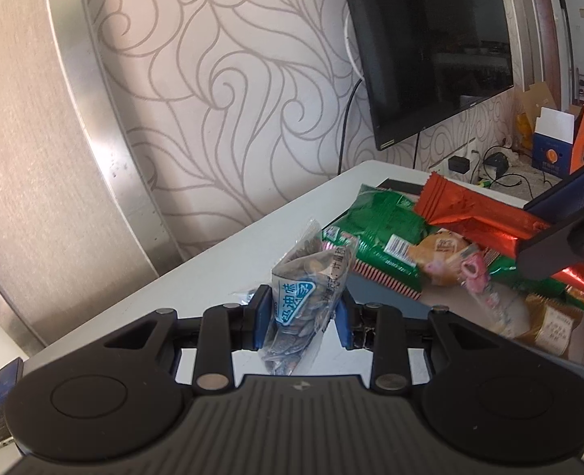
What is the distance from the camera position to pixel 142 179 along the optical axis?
45.1 cm

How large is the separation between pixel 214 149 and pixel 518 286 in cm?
53.4

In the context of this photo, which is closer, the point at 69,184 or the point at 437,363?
the point at 437,363

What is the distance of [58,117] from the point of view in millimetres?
331

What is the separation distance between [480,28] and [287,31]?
0.815 metres

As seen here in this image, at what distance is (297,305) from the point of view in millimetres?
127

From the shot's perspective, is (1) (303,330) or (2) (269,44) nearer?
(1) (303,330)

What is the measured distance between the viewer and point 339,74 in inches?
25.09

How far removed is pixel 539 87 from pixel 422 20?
3.845ft

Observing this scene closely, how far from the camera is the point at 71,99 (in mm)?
334

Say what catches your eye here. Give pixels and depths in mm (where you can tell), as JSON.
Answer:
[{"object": "orange-and-blue box", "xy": [555, 145], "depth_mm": 964}, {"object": "white table", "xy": [238, 251], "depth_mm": 451}, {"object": "tan wrapped pastry", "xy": [441, 251], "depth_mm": 248}, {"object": "pink-printed clear packet", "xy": [474, 271]}]

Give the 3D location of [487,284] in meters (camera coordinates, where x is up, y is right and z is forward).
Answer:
(-0.041, 0.162, 0.215)

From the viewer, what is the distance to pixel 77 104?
33.8cm

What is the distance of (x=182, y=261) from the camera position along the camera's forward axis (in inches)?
21.11

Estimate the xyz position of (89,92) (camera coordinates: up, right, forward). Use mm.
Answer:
(209, -304, 340)

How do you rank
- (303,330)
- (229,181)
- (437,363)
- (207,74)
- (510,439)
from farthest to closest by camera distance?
1. (229,181)
2. (207,74)
3. (303,330)
4. (437,363)
5. (510,439)

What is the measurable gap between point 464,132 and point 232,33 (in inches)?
38.36

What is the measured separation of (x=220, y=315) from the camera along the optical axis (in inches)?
3.73
